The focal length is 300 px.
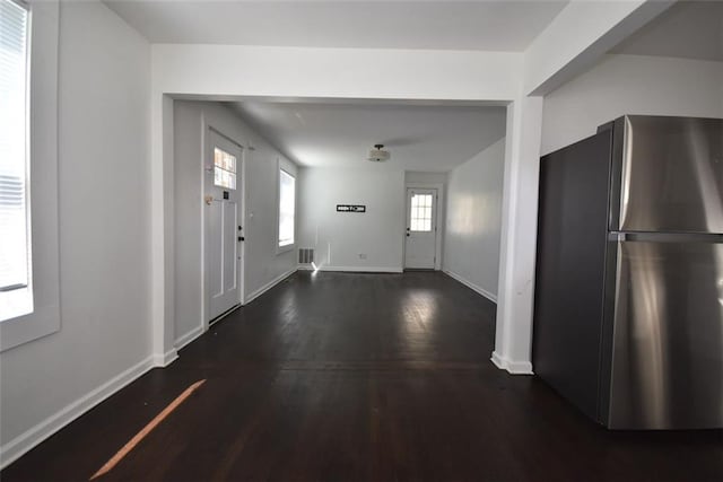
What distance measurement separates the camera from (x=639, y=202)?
5.51ft

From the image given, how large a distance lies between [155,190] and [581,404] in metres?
3.44

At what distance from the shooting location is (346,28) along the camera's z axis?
6.93 feet

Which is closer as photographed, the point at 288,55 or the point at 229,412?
the point at 229,412

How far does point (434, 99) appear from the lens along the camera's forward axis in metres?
2.40

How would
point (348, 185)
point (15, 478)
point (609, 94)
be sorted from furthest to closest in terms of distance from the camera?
point (348, 185) → point (609, 94) → point (15, 478)

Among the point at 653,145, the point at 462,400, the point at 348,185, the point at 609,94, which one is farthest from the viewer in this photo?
the point at 348,185

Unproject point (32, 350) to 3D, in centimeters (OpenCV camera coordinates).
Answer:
(-169, 56, 153)

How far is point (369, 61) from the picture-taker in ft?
7.80

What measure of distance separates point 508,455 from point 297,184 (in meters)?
6.46

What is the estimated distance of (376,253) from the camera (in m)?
7.32

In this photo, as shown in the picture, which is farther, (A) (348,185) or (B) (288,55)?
(A) (348,185)

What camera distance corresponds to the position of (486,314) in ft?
13.3

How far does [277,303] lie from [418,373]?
2606 millimetres

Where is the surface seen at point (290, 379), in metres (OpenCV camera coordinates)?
(-0.54, 1.06, 2.27)

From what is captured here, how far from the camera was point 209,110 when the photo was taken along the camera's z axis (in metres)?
3.09

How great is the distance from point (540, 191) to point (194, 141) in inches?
126

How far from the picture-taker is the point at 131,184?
2.18 metres

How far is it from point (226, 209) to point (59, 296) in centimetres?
209

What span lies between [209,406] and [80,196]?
1522 mm

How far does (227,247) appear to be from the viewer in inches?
145

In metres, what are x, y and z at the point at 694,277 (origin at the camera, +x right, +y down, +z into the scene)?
(1.89, 0.21, 1.68)

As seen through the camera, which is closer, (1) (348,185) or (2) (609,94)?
(2) (609,94)
